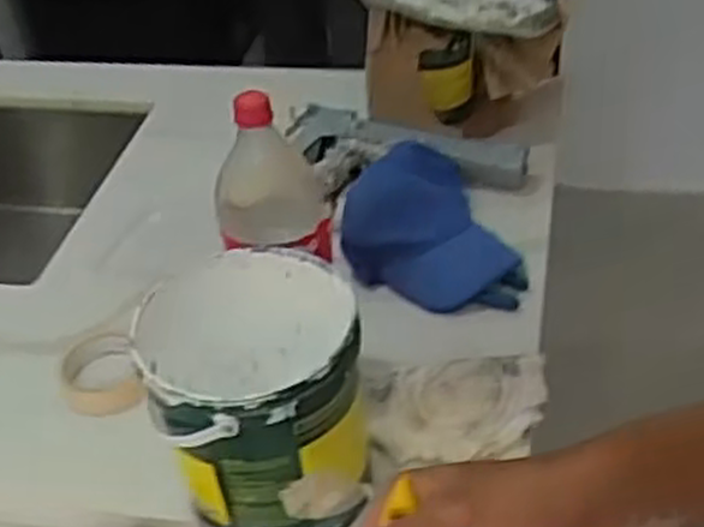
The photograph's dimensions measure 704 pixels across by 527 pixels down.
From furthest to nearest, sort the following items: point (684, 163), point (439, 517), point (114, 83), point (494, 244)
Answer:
point (684, 163), point (114, 83), point (494, 244), point (439, 517)

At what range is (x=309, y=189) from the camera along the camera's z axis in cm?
84.5

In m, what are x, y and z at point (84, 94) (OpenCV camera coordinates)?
(-0.393, -0.247, 1.441)

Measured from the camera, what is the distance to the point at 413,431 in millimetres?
873

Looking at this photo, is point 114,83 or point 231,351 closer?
point 231,351

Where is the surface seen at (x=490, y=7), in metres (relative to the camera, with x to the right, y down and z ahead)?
(0.175, -0.319, 1.218)

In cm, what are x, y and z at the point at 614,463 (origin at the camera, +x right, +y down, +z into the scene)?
(12.8, 9.8, 45.2)

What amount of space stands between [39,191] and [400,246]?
0.936 meters

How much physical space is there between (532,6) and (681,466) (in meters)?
0.898

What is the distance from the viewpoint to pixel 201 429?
2.234 feet

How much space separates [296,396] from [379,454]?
20.5 centimetres

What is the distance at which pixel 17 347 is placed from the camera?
105.5 cm

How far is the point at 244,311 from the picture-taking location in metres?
0.838

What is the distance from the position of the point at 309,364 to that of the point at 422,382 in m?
0.111

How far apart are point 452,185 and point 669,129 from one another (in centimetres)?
67.0

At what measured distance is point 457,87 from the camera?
4.272 feet

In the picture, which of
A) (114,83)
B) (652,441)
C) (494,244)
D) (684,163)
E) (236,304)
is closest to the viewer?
(652,441)

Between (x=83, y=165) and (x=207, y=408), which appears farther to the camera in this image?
(x=83, y=165)

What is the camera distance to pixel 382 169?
111.4 centimetres

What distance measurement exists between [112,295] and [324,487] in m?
0.458

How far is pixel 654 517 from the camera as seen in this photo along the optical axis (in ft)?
1.508

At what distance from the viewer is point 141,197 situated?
1223mm

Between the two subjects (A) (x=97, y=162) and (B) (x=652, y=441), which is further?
(A) (x=97, y=162)
